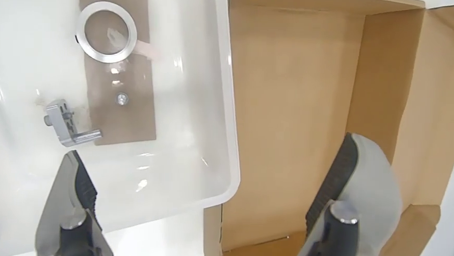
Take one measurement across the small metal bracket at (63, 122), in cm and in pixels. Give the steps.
Physical size ≈ 4.6 cm
Edge pixels: (45, 107), (87, 142)
Size in pixels = √((87 - 45)² + (142 - 107)²) = 55 px
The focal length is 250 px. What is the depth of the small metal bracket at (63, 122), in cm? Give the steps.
Distance = focal length × physical size / size in pixels = 250 × 4.6 / 55 = 20.9 cm
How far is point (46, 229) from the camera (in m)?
0.084
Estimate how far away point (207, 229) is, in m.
0.301
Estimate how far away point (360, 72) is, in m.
0.309
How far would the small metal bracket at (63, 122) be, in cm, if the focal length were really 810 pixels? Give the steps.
Distance = focal length × physical size / size in pixels = 810 × 4.6 / 55 = 67.7 cm
